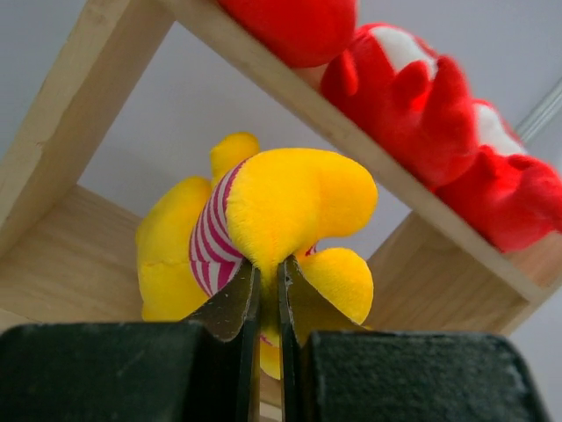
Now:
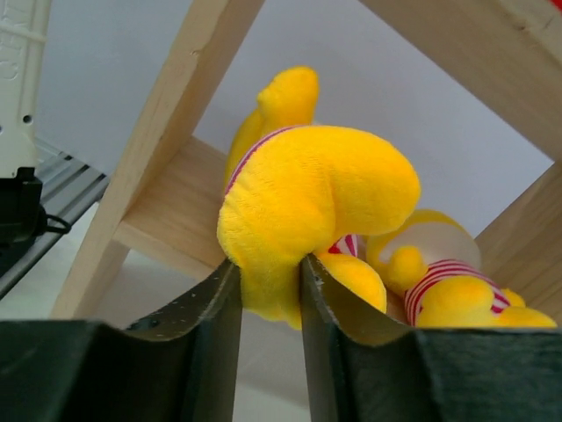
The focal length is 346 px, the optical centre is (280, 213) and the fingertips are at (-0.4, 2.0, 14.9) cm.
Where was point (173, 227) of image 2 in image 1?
[31, 294]
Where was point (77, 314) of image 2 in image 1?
out of view
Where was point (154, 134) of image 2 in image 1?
[1, 214]
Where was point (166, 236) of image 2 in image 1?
[21, 305]
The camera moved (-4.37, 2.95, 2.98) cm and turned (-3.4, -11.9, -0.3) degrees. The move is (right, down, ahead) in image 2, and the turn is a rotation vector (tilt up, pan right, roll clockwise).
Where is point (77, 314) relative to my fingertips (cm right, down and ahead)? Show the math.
Match in image 1: out of view, so can't triangulate
Depth by eye ≈ 25.0 cm
Right of the camera ≈ -14.9 cm
Down from the camera ≈ 7.4 cm
Offset = (right, down, depth) - fingertips = (-14.9, 7.4, 25.0) - (-0.4, 2.0, 14.9) = (-14.5, 5.4, 10.1) cm
Would closing now pinch that exact spot? no
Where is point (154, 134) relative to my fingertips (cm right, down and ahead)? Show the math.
Match in image 1: (1, 214)
Lens distortion: small
Without the rotation = (1, 214) rotated by (3.4, 11.9, 0.3) degrees = (104, 193)
Parallax in y = 193 - 134 = 59 px
Pixels from centre = 193 - 213 = -20 px
Depth = (focal length * move down - pixels from centre * move ahead) / parallax = (346 * 2.95 - (-20) * 2.98) / 59 = (1020.7 - (-59.6)) / 59 = 1080.3 / 59 = 18.3 cm
Right of the camera = (x - centre x) * depth / focal length = (154 - 280) * 18.3 / 346 = -6.7 cm
Down from the camera = (y - centre y) * depth / focal length = (134 - 213) * 18.3 / 346 = -4.2 cm
Offset = (right, down, depth) - fingertips = (-6.7, -4.2, 18.3) - (-0.4, 2.0, 14.9) = (-6.3, -6.2, 3.4) cm
Would closing now pinch that exact spot? no
